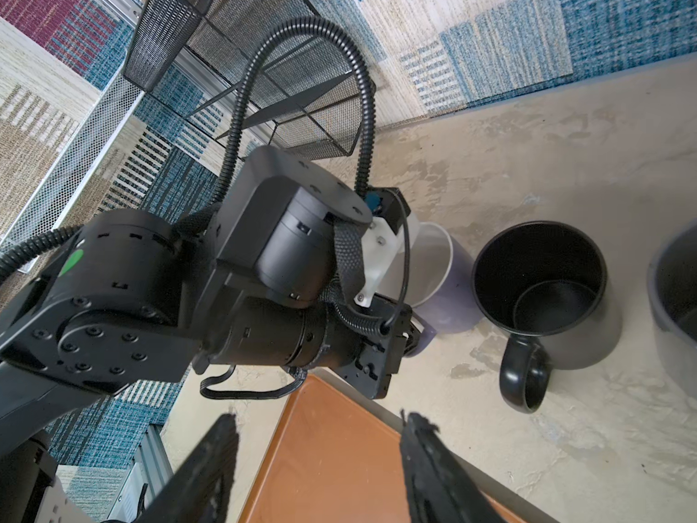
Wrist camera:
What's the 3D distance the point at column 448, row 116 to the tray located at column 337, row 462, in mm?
roughly 481 mm

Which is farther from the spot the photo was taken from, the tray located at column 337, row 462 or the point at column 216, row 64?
the point at column 216, row 64

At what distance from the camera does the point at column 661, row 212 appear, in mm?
roughly 283 mm

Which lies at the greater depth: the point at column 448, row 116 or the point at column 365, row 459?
the point at column 448, row 116

